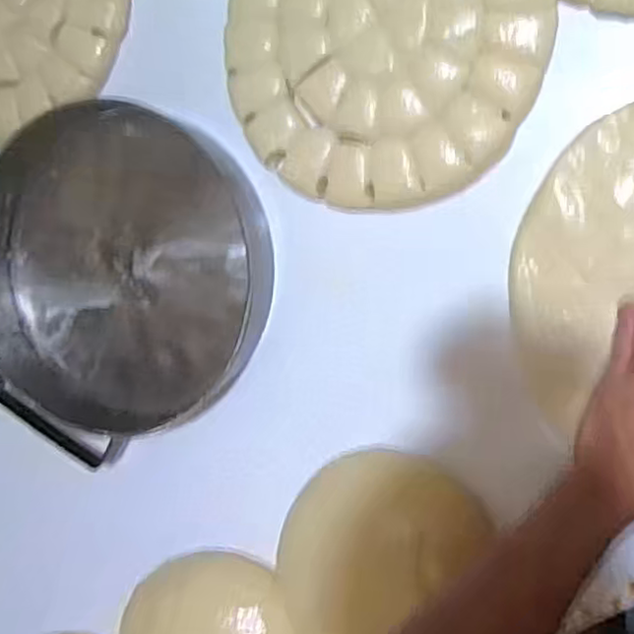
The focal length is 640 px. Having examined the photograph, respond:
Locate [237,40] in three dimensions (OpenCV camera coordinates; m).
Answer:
(-0.072, -0.254, 0.576)

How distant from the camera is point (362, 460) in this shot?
1.997ft

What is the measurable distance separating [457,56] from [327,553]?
451 mm

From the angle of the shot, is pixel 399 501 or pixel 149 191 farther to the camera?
pixel 149 191

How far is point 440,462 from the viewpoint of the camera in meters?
0.578

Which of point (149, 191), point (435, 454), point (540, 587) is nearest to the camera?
point (540, 587)

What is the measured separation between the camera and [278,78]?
0.568 meters

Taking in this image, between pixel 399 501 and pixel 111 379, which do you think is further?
pixel 111 379

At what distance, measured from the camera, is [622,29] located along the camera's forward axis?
46.8 cm

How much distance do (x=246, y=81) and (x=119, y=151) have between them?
6.42 inches

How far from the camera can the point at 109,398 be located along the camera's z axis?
0.724 metres

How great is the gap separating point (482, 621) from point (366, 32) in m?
0.446

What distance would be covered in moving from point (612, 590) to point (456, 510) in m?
0.146

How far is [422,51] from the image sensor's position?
0.512m

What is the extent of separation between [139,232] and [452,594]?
1.501ft

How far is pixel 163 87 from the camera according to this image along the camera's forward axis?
0.614m

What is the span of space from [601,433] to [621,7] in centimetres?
33.7

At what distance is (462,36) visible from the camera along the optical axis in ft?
1.621

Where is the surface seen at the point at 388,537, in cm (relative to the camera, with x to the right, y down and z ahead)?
(6.7, 19.2, 59.7)

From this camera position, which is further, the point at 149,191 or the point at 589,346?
the point at 149,191

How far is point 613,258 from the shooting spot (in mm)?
482

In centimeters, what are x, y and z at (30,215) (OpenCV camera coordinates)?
(-29.5, -11.1, 70.8)

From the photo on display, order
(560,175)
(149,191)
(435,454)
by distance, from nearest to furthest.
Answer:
1. (560,175)
2. (435,454)
3. (149,191)
